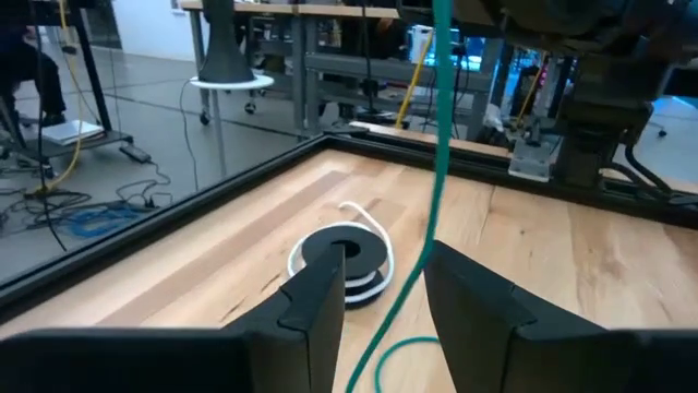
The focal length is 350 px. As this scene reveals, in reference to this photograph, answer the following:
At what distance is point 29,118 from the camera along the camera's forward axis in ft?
7.56

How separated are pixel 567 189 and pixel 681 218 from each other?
120 mm

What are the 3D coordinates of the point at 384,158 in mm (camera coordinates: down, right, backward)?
(-64, 51, -551)

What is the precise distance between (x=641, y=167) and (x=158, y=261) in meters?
0.56

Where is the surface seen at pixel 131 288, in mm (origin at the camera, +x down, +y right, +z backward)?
(70, -174, -276)

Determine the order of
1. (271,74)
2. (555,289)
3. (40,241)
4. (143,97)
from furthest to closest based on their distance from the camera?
(143,97) > (271,74) > (40,241) > (555,289)

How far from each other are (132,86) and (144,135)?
1795 millimetres

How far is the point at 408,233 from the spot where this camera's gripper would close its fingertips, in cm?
26.7

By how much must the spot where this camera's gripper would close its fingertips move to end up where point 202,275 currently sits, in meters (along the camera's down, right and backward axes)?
(0.044, -0.135, -0.185)

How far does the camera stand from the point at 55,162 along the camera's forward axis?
7.260 feet

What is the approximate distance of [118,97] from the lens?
373.6 centimetres

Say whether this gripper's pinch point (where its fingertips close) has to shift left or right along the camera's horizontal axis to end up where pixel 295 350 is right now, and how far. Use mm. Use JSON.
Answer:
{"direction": "left", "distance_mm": 19}

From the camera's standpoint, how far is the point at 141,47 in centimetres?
524.2

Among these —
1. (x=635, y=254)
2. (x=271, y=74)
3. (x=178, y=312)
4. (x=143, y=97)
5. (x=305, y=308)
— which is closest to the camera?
(x=305, y=308)

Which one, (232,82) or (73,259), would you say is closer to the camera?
(73,259)

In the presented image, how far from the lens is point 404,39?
2307 millimetres

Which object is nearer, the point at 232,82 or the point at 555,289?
the point at 555,289

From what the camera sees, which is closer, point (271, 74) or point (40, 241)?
point (40, 241)

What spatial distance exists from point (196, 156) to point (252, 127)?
79.7 centimetres

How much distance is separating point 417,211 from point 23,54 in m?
2.71

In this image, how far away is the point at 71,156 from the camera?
2.25 metres

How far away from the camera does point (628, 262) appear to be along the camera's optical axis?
0.34 m

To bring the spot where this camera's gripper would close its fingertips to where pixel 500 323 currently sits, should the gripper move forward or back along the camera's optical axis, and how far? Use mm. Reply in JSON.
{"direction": "back", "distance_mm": 47}

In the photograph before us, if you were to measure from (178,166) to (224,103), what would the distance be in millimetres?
1698

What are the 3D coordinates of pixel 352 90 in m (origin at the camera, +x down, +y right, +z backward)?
(-0.795, 0.007, -2.556)

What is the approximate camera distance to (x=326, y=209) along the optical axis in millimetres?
406

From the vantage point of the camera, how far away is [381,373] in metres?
0.22
